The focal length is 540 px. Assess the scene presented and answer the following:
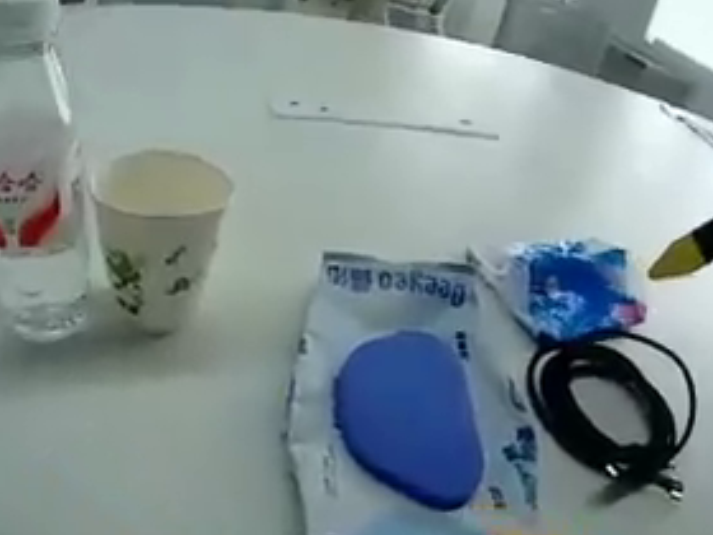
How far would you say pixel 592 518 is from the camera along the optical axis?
0.24m

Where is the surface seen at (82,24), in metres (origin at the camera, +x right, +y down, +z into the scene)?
(-0.466, -0.427, 0.771)

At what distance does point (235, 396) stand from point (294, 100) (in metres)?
0.43

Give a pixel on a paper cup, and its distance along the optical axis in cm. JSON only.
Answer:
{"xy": [154, 238], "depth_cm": 23.6}

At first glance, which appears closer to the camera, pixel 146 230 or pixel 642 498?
pixel 146 230

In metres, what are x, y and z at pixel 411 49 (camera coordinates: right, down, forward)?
(0.106, -0.429, 0.993)

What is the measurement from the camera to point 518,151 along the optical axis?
0.65 m

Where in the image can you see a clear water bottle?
(21, 171)

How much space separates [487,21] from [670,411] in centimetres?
385.8

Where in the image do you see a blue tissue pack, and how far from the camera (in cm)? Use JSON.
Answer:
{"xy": [566, 289], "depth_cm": 38.2}

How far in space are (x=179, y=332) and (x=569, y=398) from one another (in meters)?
0.23

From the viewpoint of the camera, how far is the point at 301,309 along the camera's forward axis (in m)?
0.32

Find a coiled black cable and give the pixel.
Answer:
[612, 411]

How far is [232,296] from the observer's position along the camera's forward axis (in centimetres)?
31.5

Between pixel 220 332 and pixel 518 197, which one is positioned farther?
pixel 518 197

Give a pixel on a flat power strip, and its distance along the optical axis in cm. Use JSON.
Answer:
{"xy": [383, 118], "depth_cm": 61.9}

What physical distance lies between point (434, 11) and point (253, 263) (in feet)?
9.98

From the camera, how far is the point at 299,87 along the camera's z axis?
64.7 cm

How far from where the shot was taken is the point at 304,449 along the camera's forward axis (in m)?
0.23

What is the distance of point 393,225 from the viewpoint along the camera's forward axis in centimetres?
42.3

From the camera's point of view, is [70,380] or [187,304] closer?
[70,380]

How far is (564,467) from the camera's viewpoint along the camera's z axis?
263 millimetres
